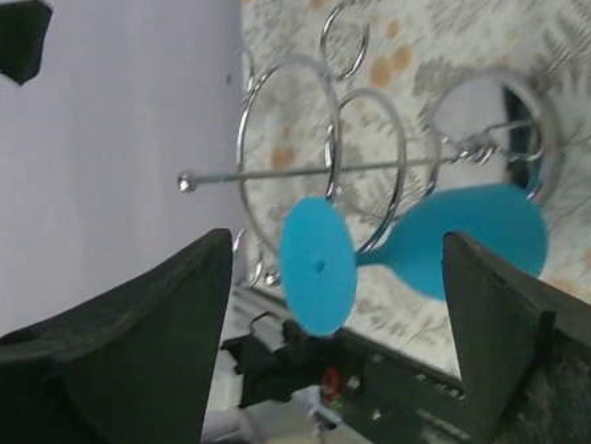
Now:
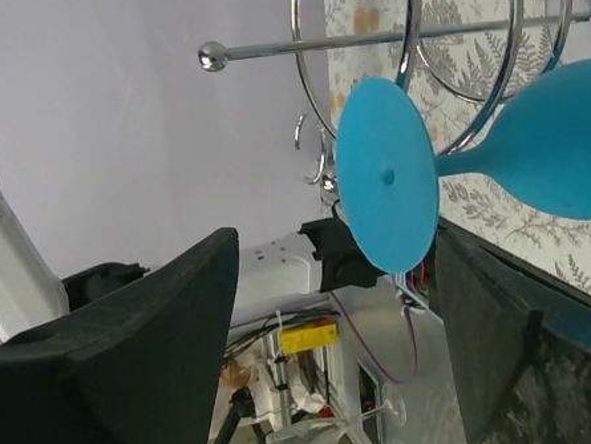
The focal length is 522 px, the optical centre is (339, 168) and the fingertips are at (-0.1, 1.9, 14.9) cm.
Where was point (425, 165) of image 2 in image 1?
[347, 257]
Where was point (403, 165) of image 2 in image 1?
[330, 258]
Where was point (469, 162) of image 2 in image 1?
[377, 259]
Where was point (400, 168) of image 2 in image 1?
[328, 260]
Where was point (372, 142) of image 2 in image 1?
[307, 242]
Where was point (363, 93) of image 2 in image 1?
[301, 206]
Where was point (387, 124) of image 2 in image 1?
[318, 227]
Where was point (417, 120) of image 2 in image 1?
[341, 224]
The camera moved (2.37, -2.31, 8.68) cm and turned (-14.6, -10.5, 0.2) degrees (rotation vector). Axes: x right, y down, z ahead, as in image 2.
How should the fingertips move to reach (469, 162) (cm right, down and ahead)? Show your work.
In image 1: (377, 259)
Lens distortion: small
With the camera's turn undone = (377, 259) rotated by (14.6, 10.5, -0.2) degrees = (475, 125)
Parallax in y = 125 − 162 = -37 px
Pixels from centre = 125 − 168 = -43 px
Depth = (focal length × move down − pixels from centre × move ahead) / parallax = (522 × (-2.31) − (-43) × 8.68) / (-37) = (-1205.82 − (-373.24)) / (-37) = -832.58 / (-37) = 22.5 cm
Right of the camera = (x − centre x) × depth / focal length = (469 − 339) × 22.5 / 522 = 5.6 cm
Down from the camera = (y − centre y) × depth / focal length = (162 − 168) × 22.5 / 522 = -0.3 cm
Offset = (right, down, depth) − fingertips = (5.6, -0.3, 22.5) − (-0.1, 1.9, 14.9) = (5.7, -2.2, 7.6) cm
Between the fingers? no
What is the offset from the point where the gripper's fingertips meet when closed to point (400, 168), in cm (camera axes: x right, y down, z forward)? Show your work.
In image 1: (328, 260)
Lens distortion: small
With the camera's turn undone = (328, 260) rotated by (14.6, 10.5, -0.2) degrees = (425, 126)
Parallax in y = 126 − 168 = -42 px
Pixels from centre = 126 − 168 = -42 px
Depth = (focal length × move down − pixels from centre × move ahead) / parallax = (522 × (-2.31) − (-42) × 8.68) / (-42) = (-1205.82 − (-364.56)) / (-42) = -841.26 / (-42) = 20.0 cm
Right of the camera = (x − centre x) × depth / focal length = (400 − 339) × 20.0 / 522 = 2.3 cm
Down from the camera = (y − centre y) × depth / focal length = (168 − 168) × 20.0 / 522 = 0.0 cm
Offset = (right, down, depth) − fingertips = (2.3, 0.0, 20.0) − (-0.1, 1.9, 14.9) = (2.4, -1.9, 5.1) cm
Between the fingers? no
